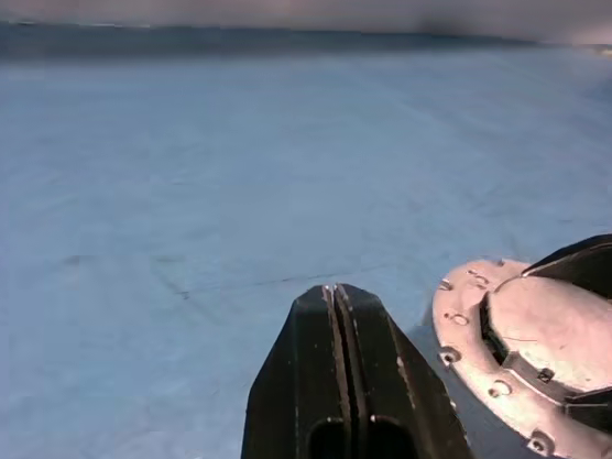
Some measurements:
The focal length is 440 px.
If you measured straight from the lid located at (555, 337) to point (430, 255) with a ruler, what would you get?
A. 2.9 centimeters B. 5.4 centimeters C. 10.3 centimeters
C
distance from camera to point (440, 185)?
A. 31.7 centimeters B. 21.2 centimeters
A
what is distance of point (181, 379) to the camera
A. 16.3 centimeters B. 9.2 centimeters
A
